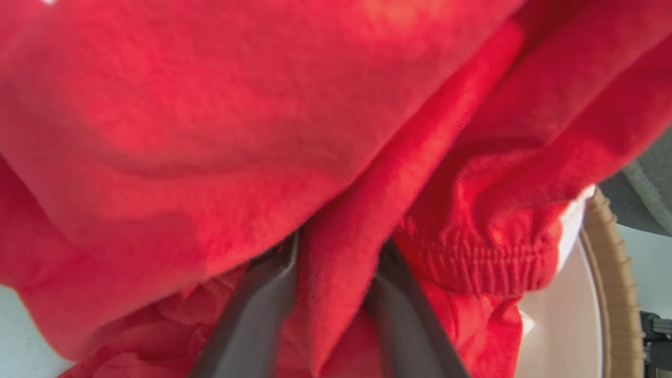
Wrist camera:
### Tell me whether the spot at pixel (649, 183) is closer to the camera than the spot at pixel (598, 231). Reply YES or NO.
NO.

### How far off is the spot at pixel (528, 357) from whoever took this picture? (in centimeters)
Approx. 13.5 centimetres.

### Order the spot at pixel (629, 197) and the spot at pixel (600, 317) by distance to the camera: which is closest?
The spot at pixel (600, 317).

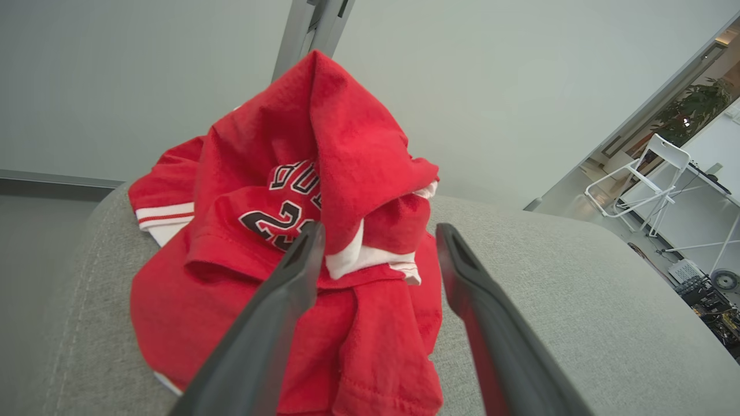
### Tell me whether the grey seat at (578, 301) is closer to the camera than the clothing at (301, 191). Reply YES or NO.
NO.

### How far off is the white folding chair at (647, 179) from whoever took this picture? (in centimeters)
Approx. 239.6 centimetres.

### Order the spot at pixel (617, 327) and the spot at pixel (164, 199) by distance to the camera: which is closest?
The spot at pixel (164, 199).

